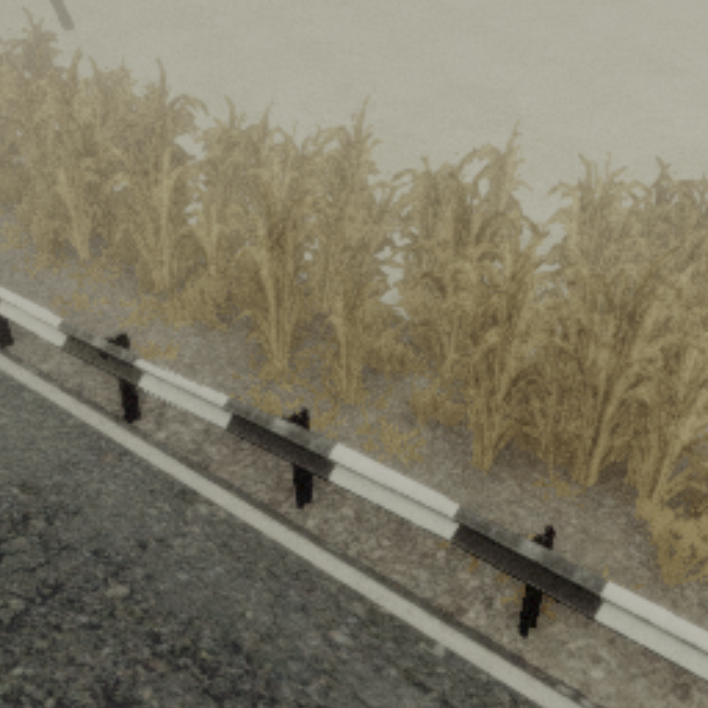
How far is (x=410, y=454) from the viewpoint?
7499mm

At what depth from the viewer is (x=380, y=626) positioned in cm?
572

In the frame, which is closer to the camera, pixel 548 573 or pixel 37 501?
pixel 548 573

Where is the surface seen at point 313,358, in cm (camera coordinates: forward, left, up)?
(896, 42, -8)

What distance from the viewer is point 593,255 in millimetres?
9974

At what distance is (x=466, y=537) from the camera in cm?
558

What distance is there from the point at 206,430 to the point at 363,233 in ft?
10.1

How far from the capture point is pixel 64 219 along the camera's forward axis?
10926 millimetres

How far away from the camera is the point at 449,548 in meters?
6.60

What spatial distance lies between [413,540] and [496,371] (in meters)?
1.43

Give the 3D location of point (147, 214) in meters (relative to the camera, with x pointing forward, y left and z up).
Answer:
(9.69, 2.25, 1.46)

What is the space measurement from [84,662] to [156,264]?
5.54 m

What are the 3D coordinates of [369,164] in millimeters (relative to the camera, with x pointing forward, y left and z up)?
(10658, -151, 2149)

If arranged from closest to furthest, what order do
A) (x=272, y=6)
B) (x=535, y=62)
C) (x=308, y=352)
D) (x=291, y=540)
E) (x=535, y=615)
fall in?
1. (x=535, y=615)
2. (x=291, y=540)
3. (x=308, y=352)
4. (x=535, y=62)
5. (x=272, y=6)

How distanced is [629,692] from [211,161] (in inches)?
348

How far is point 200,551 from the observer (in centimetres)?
625

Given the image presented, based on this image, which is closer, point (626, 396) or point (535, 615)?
point (535, 615)

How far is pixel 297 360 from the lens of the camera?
8.63 m

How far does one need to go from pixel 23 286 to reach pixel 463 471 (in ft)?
19.0

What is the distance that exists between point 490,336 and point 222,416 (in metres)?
2.08

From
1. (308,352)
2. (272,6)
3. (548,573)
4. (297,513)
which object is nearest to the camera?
(548,573)

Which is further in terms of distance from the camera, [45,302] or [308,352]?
[45,302]

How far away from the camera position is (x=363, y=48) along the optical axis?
22.8 meters
